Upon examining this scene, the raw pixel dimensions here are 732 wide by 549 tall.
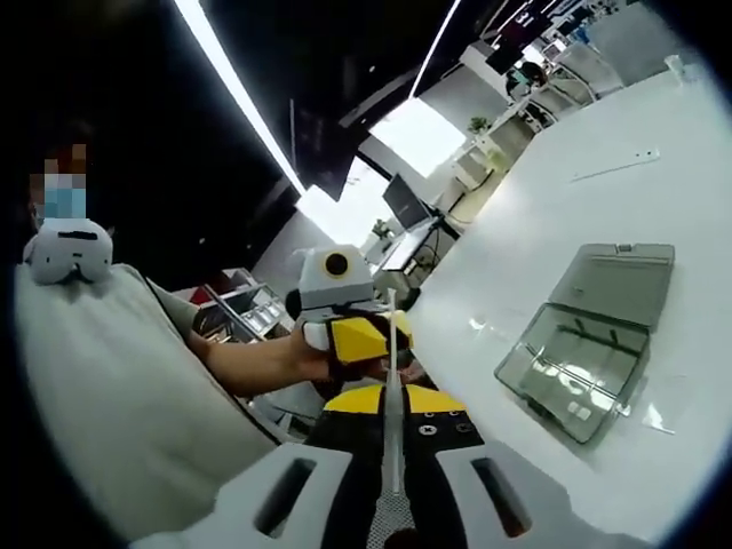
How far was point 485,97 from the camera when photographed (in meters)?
4.198

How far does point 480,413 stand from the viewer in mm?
278

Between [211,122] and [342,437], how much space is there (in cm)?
286.3

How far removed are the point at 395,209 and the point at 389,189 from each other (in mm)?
134

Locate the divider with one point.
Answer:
(391,343)

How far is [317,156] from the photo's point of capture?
37.28 inches

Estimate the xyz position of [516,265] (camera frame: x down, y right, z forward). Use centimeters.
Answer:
(-2.6, 27.5, 45.6)

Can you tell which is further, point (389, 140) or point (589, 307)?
point (389, 140)

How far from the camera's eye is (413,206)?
38.49 inches

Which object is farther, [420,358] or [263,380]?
[420,358]

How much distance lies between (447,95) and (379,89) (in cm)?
178.7

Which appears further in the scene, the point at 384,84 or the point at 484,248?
the point at 384,84

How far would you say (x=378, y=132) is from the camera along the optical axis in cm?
435.2

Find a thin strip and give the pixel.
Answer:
(618, 166)

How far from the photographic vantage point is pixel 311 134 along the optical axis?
808mm

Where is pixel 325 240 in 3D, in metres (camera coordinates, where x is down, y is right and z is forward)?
(-0.708, -1.128, 4.394)

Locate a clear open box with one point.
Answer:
(586,343)

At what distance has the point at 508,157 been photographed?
3.204m

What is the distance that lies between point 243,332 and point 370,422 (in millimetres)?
2278

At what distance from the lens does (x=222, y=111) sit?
158.6 centimetres
